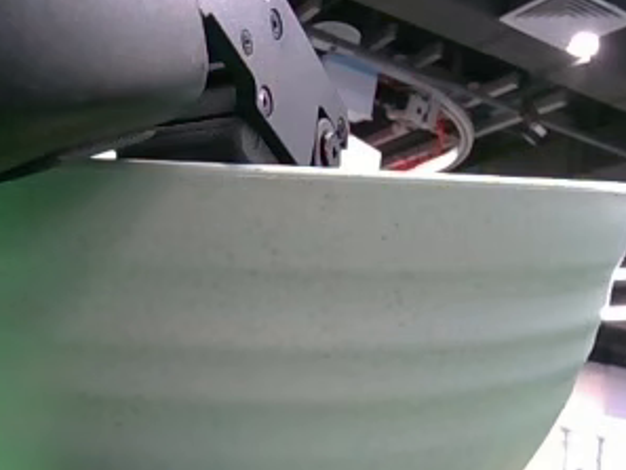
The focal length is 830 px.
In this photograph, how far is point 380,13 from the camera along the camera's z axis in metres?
4.530

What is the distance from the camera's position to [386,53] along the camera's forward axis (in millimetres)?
4818

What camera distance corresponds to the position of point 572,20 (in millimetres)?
4071

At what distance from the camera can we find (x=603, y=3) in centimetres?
389.9

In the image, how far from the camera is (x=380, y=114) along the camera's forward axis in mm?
5255

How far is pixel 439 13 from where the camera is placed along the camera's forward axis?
4.187m
